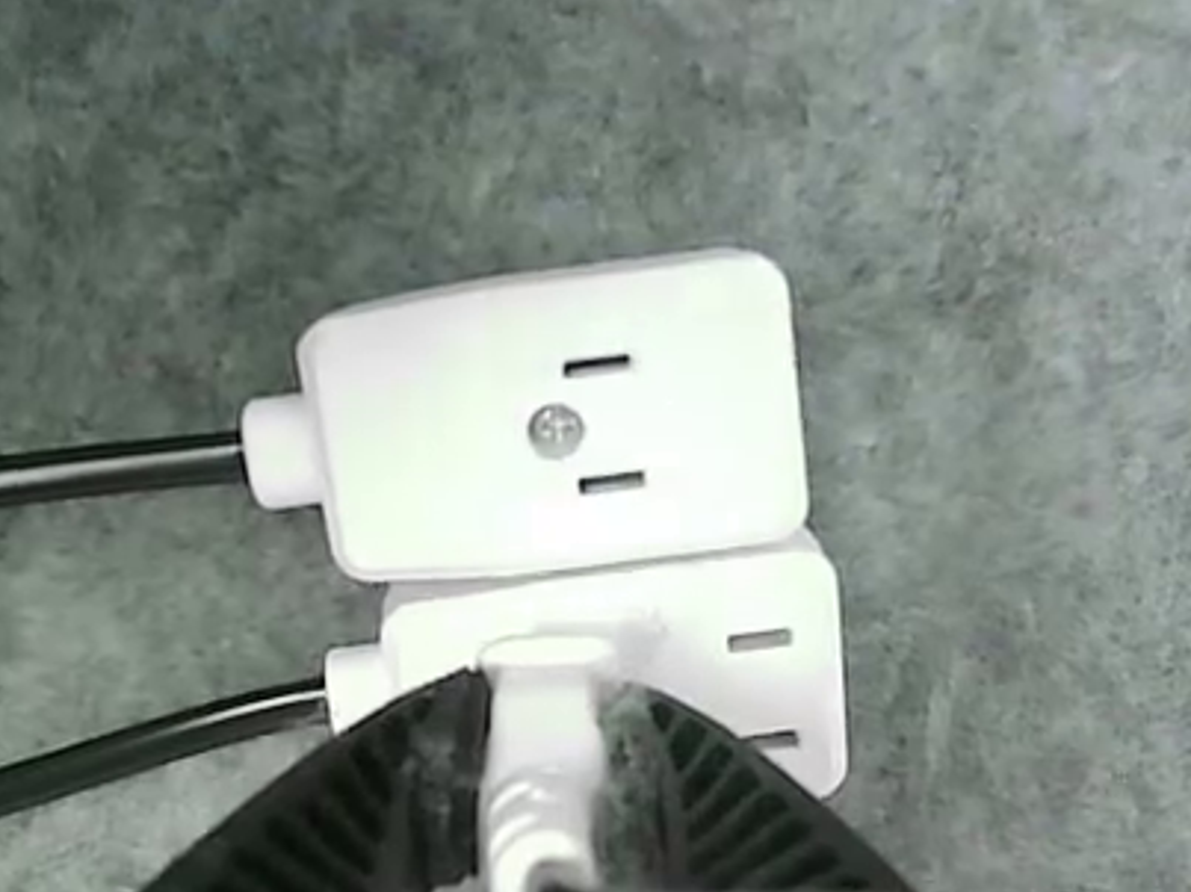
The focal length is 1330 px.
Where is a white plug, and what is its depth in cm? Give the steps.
Pixel: (589, 417)
Opposite edges: (245, 459), (796, 390)
Span in the image = √((796 - 245)² + (459 - 390)²) = 555 px
Real span ≈ 6.4 cm
Distance = focal length · real span / span in the image = 1330 · 6.4 / 555 = 15.3 cm
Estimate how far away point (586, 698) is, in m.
0.127
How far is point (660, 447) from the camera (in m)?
0.154
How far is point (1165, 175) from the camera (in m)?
0.174
